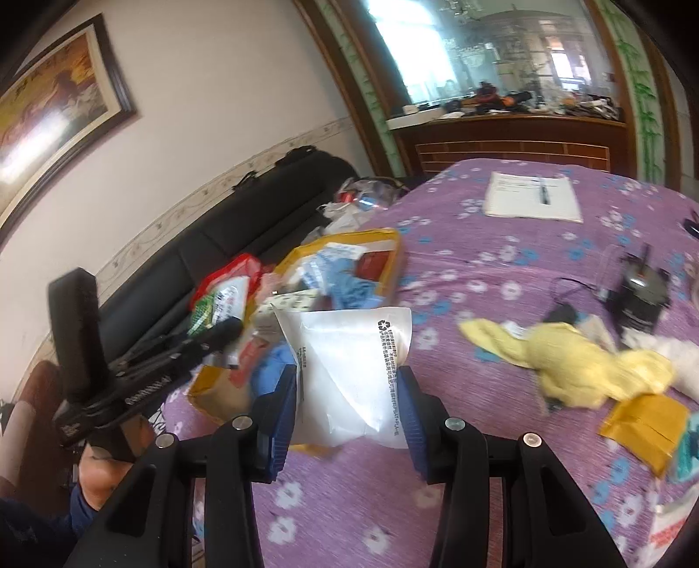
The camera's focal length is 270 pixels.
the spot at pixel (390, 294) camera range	303 millimeters
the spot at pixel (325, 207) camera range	1217 millimeters
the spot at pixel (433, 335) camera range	257 millimeters
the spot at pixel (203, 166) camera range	1129 millimeters
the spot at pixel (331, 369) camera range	117 millimeters
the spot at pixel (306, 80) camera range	1308 millimeters
